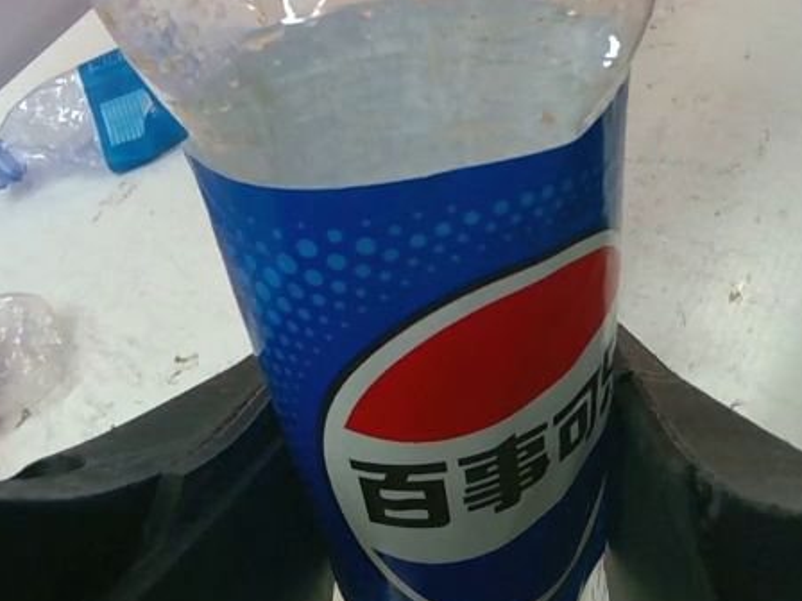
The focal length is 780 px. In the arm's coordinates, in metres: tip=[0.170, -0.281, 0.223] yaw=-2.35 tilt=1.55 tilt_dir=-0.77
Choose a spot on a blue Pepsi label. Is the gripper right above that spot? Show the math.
Blue Pepsi label: at (423, 285)
Going straight down, the gripper lands at: (592, 595)
Offset right in the image ≈ 0.013 m (measured parallel to the ground, though from here the point appears left of the landing spot)
Offset up in the image ≈ -0.035 m (measured parallel to the ground, though from here the point appears above the landing spot)
Image right, in the arm's axes = (cos(yaw), sin(yaw)) = (cos(-2.35), sin(-2.35)) = (-0.703, -0.711)
Image up, in the arm's axes = (-sin(yaw), cos(yaw)) = (0.711, -0.703)
Move = offset right * image right + offset up * image up = 0.013 * (-0.703, -0.711) + (-0.035) * (0.711, -0.703) = (-0.034, 0.015) m
Goal = tip + move = (0.170, -0.281) + (-0.034, 0.015) = (0.136, -0.266) m
Length of the move = sqrt((-0.034)^2 + 0.015^2) = 0.037 m
Lined up (within 0.02 m)? 0.037 >= 0.02, so no
